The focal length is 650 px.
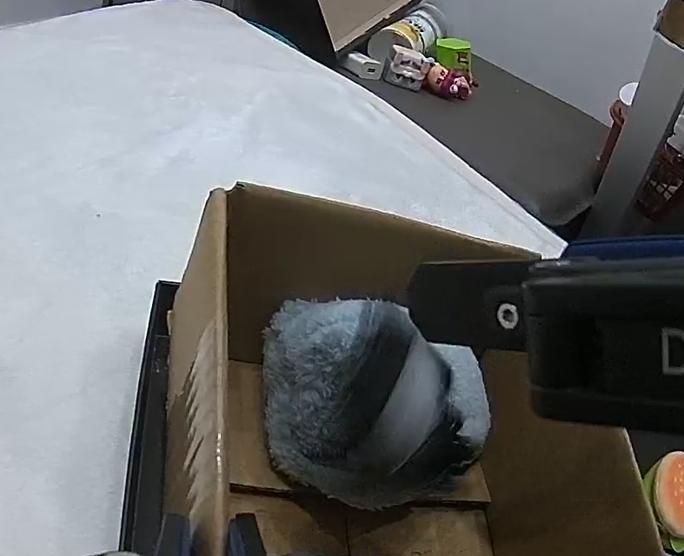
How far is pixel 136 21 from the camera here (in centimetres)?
60.5

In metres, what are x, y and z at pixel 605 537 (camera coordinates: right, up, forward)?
(0.100, -0.088, 0.208)

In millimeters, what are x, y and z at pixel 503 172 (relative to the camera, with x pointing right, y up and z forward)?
(167, 110, 644)

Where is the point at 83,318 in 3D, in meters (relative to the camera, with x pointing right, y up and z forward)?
(-0.129, -0.019, 0.305)

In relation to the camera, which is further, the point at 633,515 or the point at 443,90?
the point at 443,90

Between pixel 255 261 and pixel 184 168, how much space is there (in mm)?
199

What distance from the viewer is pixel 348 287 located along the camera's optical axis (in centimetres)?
27.4

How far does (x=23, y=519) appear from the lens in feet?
0.713

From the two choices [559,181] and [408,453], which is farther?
[559,181]

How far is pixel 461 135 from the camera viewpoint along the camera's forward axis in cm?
69.0

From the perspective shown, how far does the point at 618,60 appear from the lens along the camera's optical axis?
2.858 feet

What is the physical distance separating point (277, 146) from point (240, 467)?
0.296 metres

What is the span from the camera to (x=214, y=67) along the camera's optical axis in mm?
563

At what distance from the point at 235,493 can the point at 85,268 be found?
0.525 ft

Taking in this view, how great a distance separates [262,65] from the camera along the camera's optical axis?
1.926ft

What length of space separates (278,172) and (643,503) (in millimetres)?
338

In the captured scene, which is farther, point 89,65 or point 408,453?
point 89,65

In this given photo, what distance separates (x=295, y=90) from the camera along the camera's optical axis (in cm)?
56.4

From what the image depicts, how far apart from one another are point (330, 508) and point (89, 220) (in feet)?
0.730

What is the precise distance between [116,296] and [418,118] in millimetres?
458

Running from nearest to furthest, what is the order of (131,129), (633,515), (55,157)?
1. (633,515)
2. (55,157)
3. (131,129)

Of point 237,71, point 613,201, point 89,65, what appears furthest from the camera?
point 613,201

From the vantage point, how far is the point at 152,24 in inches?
23.87
